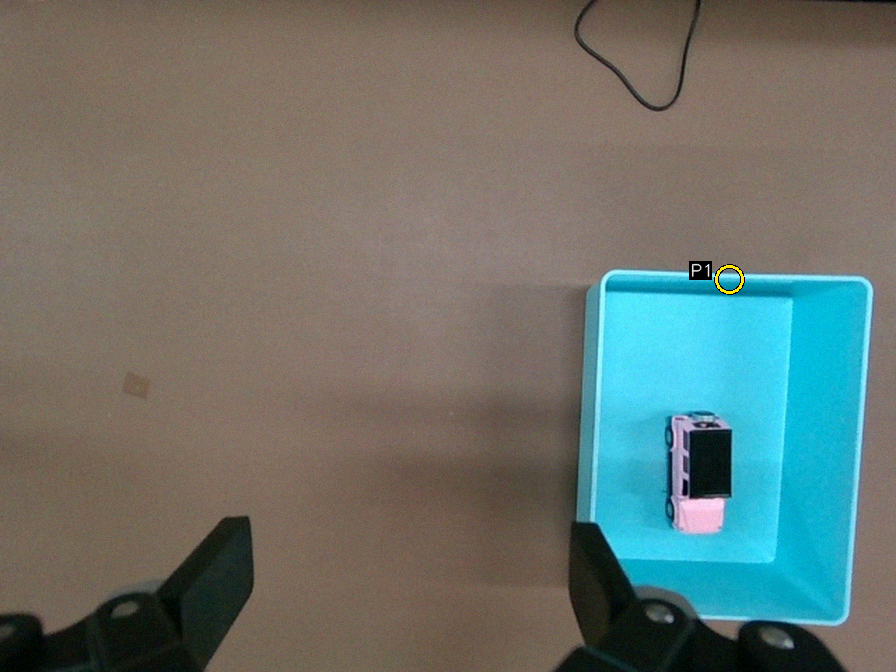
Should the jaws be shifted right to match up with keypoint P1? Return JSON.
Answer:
{"value": true}
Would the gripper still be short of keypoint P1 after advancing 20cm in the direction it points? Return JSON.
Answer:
{"value": true}
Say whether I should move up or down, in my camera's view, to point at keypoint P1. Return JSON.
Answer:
{"value": "up"}
